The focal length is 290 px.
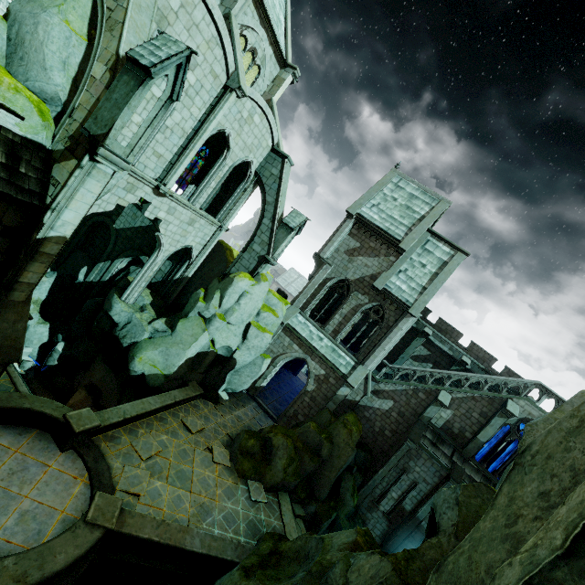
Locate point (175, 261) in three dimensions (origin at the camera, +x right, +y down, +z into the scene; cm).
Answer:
(-841, -221, 2111)

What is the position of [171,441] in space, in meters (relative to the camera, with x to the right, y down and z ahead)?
(-5.79, 7.15, 13.99)

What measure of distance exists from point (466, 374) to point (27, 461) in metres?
22.8

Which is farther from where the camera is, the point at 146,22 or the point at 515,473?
the point at 146,22

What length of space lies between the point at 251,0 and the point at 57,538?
24.4m

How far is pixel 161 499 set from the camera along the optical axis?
1131 centimetres

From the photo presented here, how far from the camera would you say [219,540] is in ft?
35.5

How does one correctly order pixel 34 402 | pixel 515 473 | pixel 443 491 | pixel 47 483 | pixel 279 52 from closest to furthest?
pixel 515 473 < pixel 443 491 < pixel 47 483 < pixel 34 402 < pixel 279 52

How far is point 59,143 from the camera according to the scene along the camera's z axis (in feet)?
27.1

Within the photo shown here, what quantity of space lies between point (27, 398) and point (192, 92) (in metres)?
14.1

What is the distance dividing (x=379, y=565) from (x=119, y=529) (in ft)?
25.5

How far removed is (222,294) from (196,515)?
10.6 meters

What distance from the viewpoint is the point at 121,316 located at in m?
17.9

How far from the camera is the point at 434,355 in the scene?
23.0 meters

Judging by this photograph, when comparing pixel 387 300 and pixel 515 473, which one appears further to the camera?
pixel 387 300

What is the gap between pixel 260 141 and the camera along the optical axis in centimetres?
1852

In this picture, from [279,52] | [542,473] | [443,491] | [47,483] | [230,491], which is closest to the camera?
[542,473]

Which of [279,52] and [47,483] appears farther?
[279,52]

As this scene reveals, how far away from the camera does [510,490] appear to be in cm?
478

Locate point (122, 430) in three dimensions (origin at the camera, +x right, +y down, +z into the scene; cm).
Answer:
(-741, 605, 1279)

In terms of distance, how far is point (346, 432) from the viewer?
723 inches

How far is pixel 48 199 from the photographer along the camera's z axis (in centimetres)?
811

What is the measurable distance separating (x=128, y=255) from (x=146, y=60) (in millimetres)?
17750
